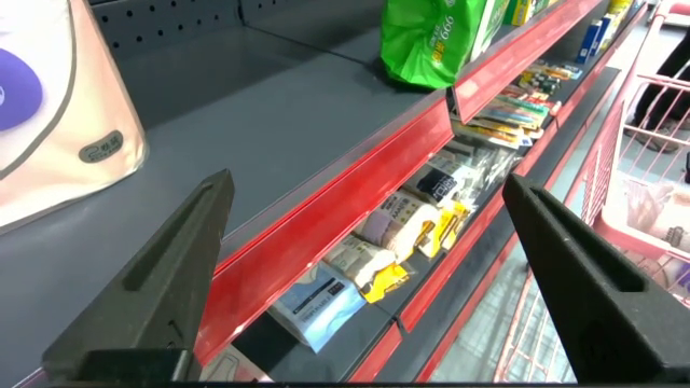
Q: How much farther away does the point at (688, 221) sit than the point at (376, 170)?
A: 18.5 centimeters
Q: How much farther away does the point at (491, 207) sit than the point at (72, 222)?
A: 59.3 centimeters
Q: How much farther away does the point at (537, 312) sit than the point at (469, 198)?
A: 34.6 centimeters
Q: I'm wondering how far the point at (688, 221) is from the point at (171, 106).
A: 62.3 centimeters
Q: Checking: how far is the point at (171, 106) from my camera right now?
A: 30.7 centimeters
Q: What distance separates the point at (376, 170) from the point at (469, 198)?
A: 54.7 centimeters
